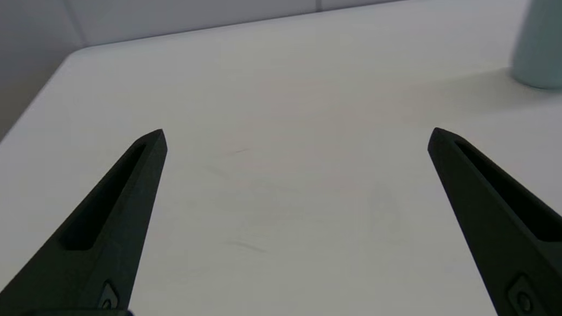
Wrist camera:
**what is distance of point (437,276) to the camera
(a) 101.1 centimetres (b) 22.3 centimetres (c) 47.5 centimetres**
b

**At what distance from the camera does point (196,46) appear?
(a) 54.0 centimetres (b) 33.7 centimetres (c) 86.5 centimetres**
a

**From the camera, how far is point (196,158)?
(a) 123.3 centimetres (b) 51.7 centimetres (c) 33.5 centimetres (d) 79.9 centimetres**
c

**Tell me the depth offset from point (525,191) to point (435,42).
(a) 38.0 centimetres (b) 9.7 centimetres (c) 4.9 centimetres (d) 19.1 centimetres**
a

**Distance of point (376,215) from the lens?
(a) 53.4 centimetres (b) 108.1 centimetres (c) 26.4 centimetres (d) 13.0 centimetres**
c

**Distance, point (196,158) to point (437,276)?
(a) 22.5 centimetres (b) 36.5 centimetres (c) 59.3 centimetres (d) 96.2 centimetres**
a

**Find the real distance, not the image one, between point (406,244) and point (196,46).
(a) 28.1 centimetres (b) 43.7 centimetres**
b

